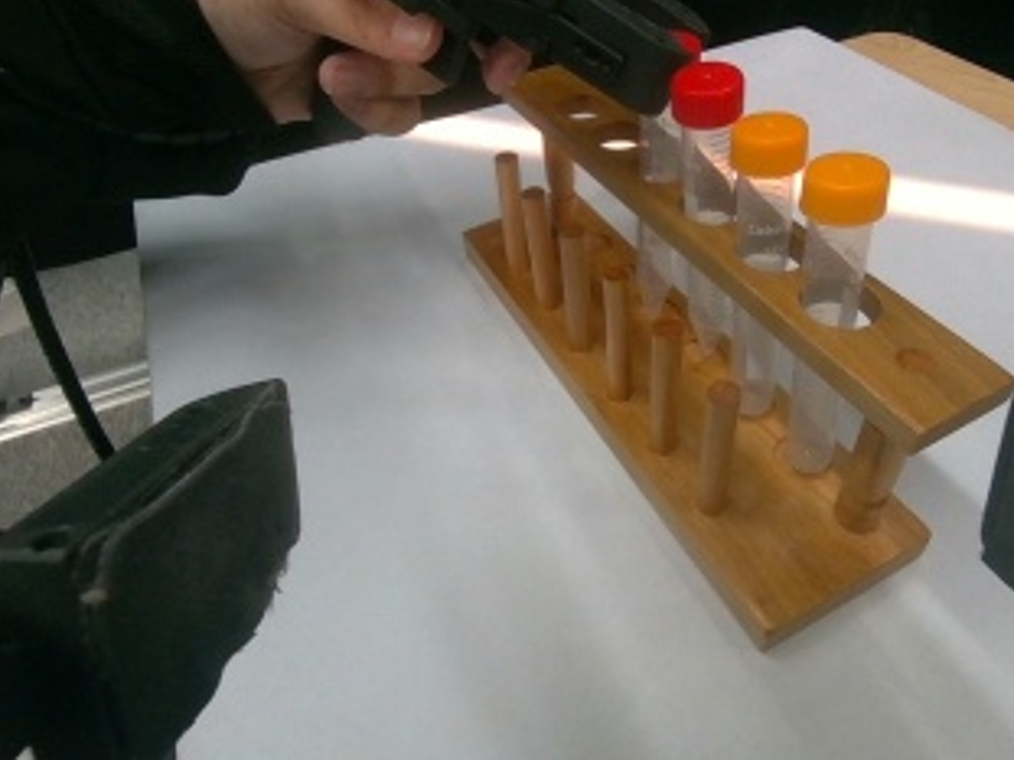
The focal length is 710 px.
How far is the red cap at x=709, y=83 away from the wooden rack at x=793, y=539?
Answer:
14.2 cm.
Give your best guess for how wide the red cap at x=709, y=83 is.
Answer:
1.9 cm.
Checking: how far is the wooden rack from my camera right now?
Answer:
22.8 cm.
